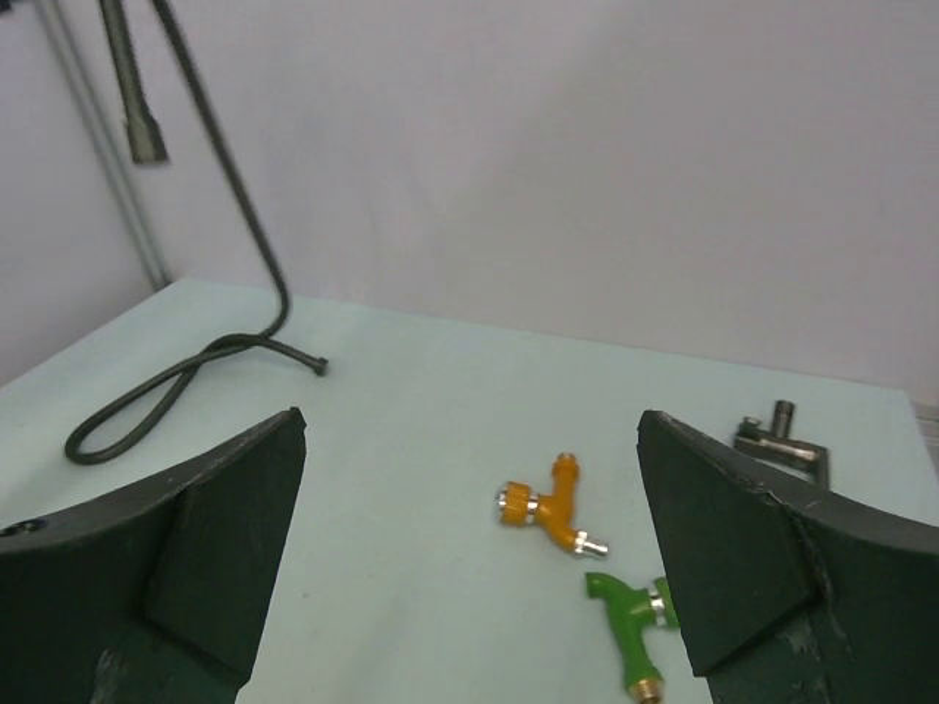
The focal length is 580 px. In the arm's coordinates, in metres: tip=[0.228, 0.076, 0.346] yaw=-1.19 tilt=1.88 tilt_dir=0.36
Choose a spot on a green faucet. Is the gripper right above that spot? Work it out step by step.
Green faucet: pixel (630, 624)
Going straight down, the gripper lands: below the image
Offset right in the image ≈ 0.098 m
Offset up in the image ≈ 0.135 m
Image right, in the arm's axes = (cos(yaw), sin(yaw)) = (cos(-1.19), sin(-1.19)) = (0.372, -0.928)
Image up, in the arm's axes = (-sin(yaw), cos(yaw)) = (0.928, 0.372)
Move = offset right × image right + offset up × image up = 0.098 × (0.372, -0.928) + 0.135 × (0.928, 0.372) = (0.162, -0.041) m
New position = tip + move = (0.228, 0.076) + (0.162, -0.041) = (0.390, 0.035) m
Distance to move = √(0.162² + (-0.041)²) = 0.167 m
Lined up (within 0.02 m)? 0.167 ≥ 0.02, so no
